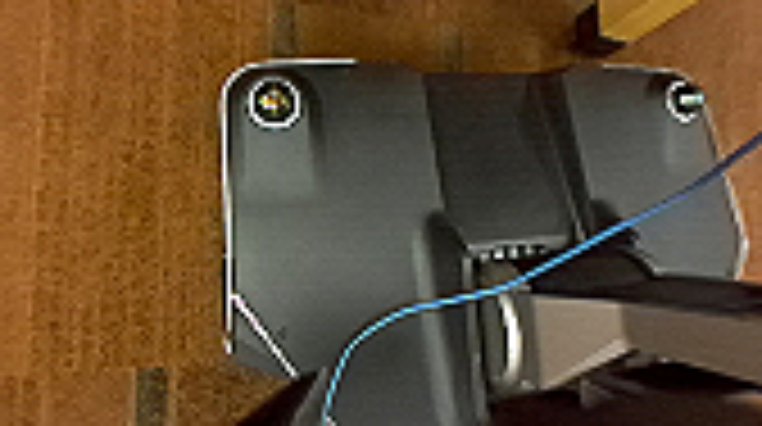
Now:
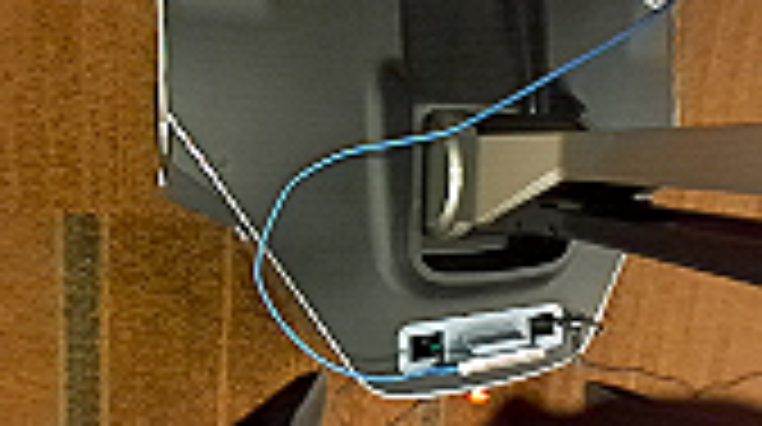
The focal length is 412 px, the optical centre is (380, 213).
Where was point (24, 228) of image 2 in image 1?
[103, 388]
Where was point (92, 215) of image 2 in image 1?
[161, 368]
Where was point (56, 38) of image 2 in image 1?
[140, 211]
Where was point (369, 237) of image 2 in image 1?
[432, 396]
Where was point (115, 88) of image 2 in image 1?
[186, 247]
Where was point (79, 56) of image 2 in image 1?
[157, 224]
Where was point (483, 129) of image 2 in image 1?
[534, 286]
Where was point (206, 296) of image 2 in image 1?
out of view
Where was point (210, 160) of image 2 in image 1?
[274, 336]
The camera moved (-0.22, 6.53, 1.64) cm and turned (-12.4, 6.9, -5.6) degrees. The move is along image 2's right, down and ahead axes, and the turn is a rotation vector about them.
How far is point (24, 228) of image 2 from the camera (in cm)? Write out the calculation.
Match in image 1: (103, 388)
Lens distortion: small
With the camera's turn undone = (103, 388) rotated by (12.4, -6.9, 5.6) degrees = (32, 271)
Parallax in y = 271 - 228 = 43 px
Pixels from centre = 271 - 213 = 58 px
Depth = (focal length * move down - pixels from centre * move ahead) / parallax = (412 * 6.53 - 58 * 1.64) / 43 = (2690.36 - 95.12) / 43 = 2595.24 / 43 = 60.4 cm
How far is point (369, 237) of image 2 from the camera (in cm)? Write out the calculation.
Match in image 1: (432, 396)
Lens distortion: small
With the camera's turn undone = (432, 396) rotated by (12.4, -6.9, 5.6) degrees = (368, 298)
Parallax in y = 298 - 237 = 61 px
Pixels from centre = 298 - 213 = 85 px
Depth = (focal length * move down - pixels from centre * move ahead) / parallax = (412 * 6.53 - 85 * 1.64) / 61 = (2690.36 - 139.4) / 61 = 2550.96 / 61 = 41.8 cm
